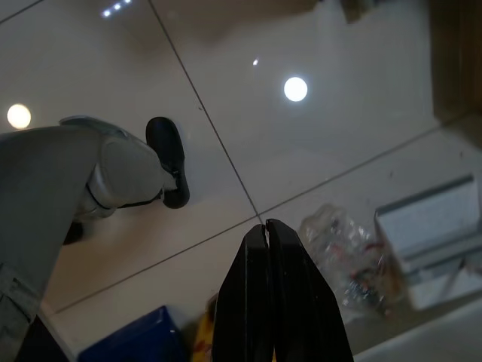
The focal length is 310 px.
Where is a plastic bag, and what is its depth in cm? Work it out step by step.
Position in the image: (349, 256)
Opposite edges: (323, 206), (380, 314)
Span in pixels = √((380 − 323)² + (314 − 206)²) = 122 px
Physical span ≈ 27.2 cm
Depth = focal length × physical span / span in pixels = 310 × 27.2 / 122 = 69.1 cm
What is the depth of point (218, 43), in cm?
60.4
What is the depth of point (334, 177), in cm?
67.1
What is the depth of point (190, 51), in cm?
60.6
